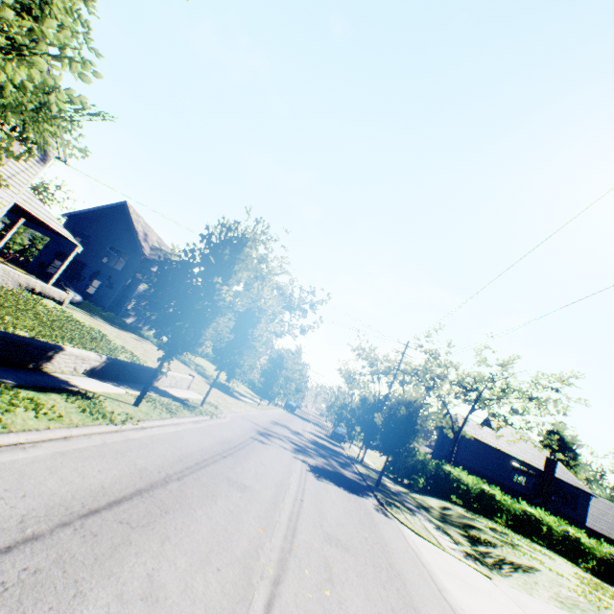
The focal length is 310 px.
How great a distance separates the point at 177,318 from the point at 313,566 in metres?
7.76

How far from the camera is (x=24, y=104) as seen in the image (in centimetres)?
354

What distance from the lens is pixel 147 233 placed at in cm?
3516

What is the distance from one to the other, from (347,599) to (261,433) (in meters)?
12.5

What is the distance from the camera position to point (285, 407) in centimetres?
5531

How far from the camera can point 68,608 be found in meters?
2.84

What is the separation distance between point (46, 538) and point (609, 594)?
26080 mm

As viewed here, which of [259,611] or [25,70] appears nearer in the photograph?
[25,70]

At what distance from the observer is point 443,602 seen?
708 cm

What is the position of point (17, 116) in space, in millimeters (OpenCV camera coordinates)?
(-3250, -2140, 3449)

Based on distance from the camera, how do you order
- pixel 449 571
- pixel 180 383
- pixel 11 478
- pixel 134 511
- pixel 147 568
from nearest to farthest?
1. pixel 147 568
2. pixel 11 478
3. pixel 134 511
4. pixel 449 571
5. pixel 180 383

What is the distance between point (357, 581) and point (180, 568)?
151 inches

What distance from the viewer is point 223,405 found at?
2011cm

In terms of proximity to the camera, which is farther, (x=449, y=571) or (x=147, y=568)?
(x=449, y=571)

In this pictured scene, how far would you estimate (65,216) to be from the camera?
32.8 metres

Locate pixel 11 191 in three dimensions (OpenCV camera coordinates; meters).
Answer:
(-15.28, -5.97, 15.85)

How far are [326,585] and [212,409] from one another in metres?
12.3

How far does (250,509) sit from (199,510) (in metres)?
1.55

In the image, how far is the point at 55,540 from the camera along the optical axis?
3.51 m

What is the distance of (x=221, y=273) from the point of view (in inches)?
418

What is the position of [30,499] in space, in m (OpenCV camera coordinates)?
(-3.55, 2.47, 3.94)

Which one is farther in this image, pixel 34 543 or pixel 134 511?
pixel 134 511

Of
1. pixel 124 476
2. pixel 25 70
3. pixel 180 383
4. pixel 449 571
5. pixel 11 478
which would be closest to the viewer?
pixel 25 70
